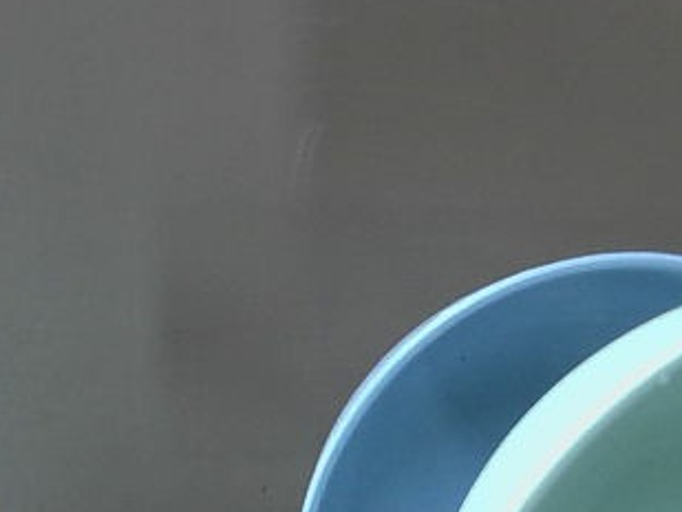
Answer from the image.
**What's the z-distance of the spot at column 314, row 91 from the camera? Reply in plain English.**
In camera coordinates, the spot at column 314, row 91 has a depth of 0.246 m.

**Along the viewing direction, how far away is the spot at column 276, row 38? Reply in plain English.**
From where the picture was taken, the spot at column 276, row 38 is about 0.244 m away.

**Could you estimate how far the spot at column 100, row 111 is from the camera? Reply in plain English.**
Looking through the camera, the spot at column 100, row 111 is about 0.239 m away.

